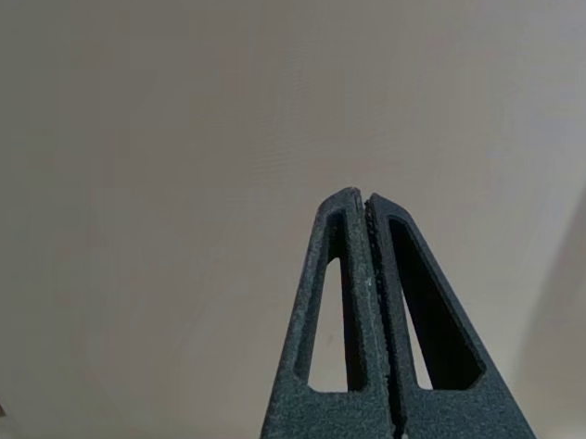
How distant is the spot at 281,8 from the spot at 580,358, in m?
approximately 0.553 m

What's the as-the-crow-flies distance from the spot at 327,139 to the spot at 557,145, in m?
approximately 0.207 m

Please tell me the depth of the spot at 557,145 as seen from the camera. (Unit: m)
approximately 0.540 m

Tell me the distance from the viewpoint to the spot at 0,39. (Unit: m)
approximately 0.499 m

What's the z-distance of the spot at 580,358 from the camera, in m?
approximately 0.727 m

